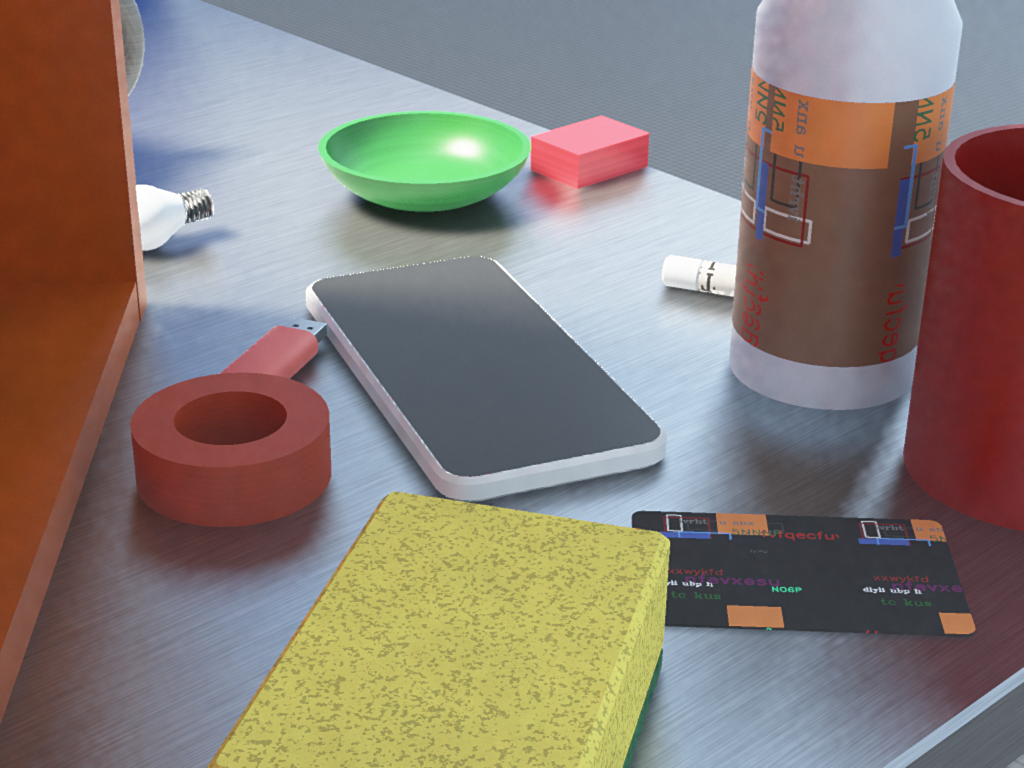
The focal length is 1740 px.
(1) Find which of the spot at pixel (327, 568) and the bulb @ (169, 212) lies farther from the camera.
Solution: bulb @ (169, 212)
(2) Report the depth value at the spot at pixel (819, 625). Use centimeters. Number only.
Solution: 43.9
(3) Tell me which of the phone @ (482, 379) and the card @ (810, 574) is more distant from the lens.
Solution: phone
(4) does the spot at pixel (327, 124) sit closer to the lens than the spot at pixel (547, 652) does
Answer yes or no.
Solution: no
